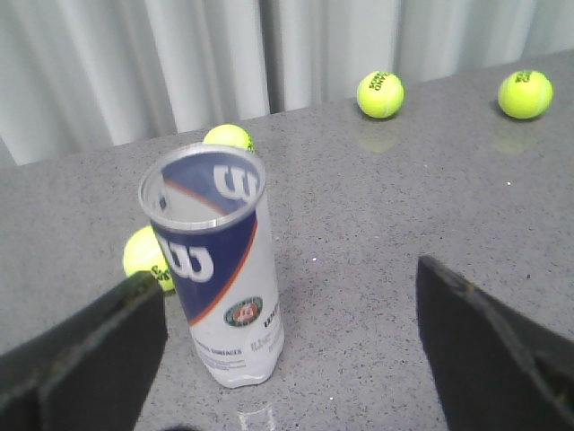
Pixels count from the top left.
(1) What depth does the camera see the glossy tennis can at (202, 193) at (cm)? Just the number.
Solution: 29
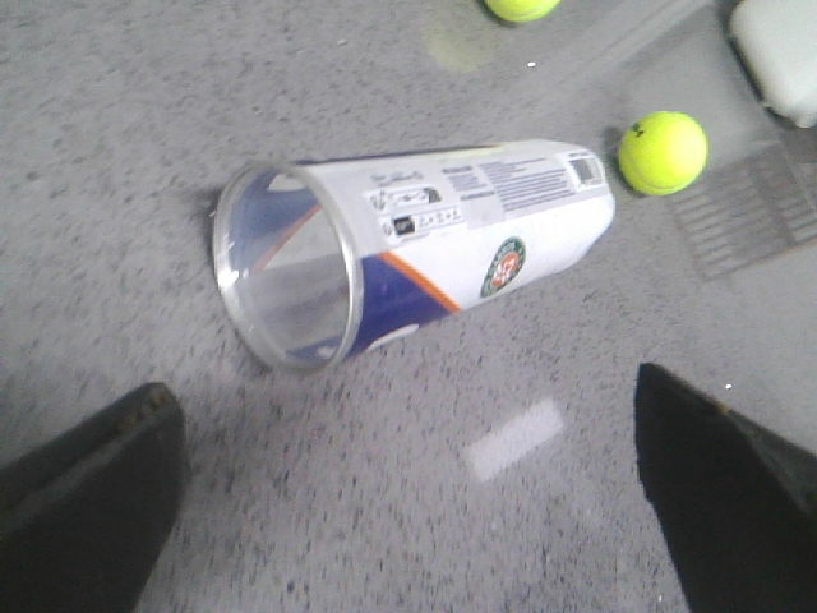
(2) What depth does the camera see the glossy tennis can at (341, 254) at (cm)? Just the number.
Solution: 19
